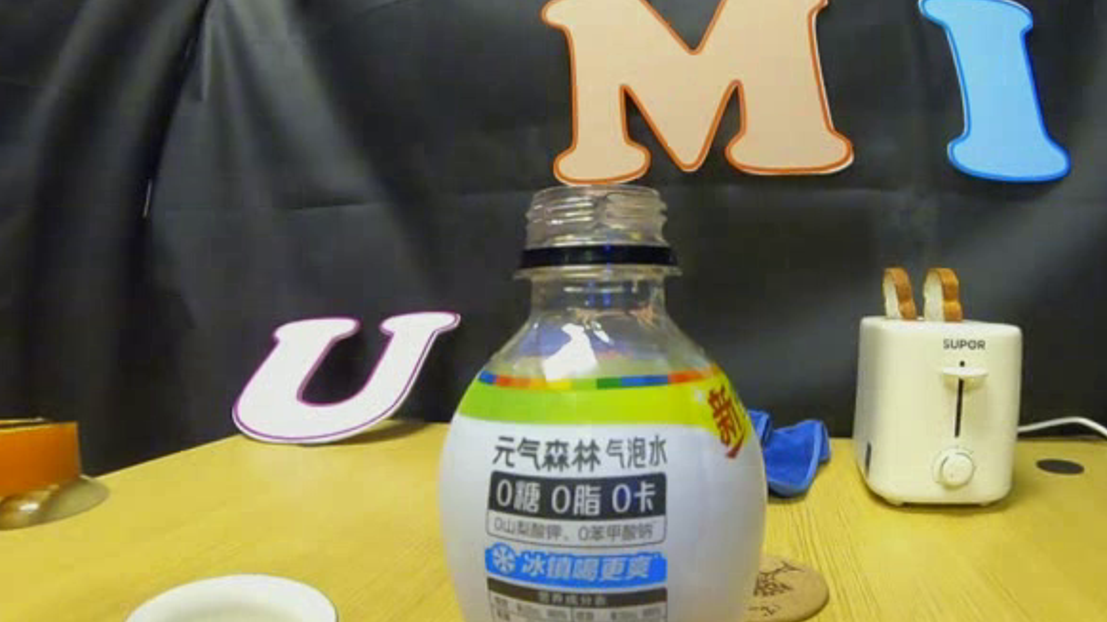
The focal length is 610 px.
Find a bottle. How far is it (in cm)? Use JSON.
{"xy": [602, 472], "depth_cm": 9.0}
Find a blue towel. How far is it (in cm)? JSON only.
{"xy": [797, 447], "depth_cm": 61.6}
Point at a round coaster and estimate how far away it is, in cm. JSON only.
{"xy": [788, 590], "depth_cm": 33.7}
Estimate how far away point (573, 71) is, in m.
0.681
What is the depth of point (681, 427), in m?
0.094
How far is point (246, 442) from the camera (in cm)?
71.7
